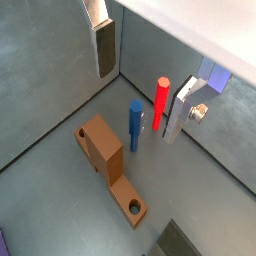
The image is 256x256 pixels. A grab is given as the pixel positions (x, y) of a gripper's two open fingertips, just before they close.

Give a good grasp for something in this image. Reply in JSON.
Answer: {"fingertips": [[86, 176], [119, 128]]}

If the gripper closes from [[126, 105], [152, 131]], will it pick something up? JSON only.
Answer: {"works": true}

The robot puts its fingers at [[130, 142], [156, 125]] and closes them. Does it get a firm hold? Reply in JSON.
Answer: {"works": false, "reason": "slips"}

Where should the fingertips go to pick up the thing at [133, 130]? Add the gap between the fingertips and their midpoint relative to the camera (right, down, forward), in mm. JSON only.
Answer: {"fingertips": [[122, 120], [147, 122]], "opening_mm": 43, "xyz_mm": [18, -10, 279]}

